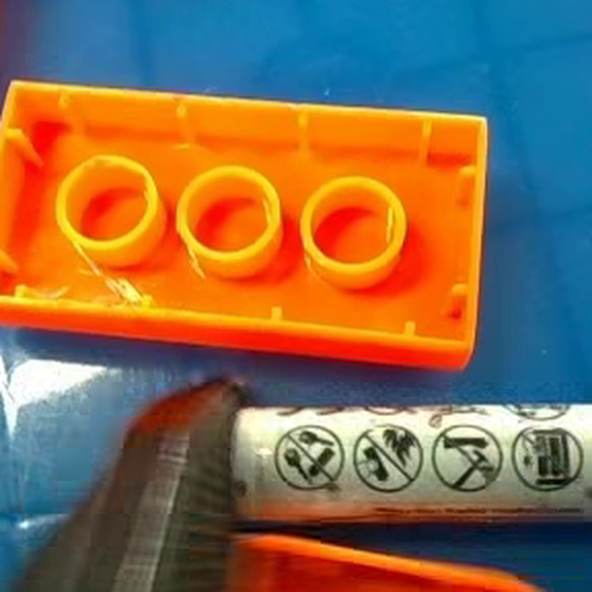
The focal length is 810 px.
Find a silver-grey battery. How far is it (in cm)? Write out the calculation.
Pixel: (442, 463)
Opposite edges: (441, 407), (442, 518)
Apparent span = sqrt((442 - 441)^2 + (518 - 407)^2) = 111 px
Physical span ≈ 1.3 cm
Distance from the camera = focal length * physical span / apparent span = 810 * 1.3 / 111 = 9.5 cm
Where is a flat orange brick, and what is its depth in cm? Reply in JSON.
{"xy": [241, 247], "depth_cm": 11.4}
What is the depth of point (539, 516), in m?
0.097
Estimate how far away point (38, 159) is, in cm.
11.6
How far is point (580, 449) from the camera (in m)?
0.094
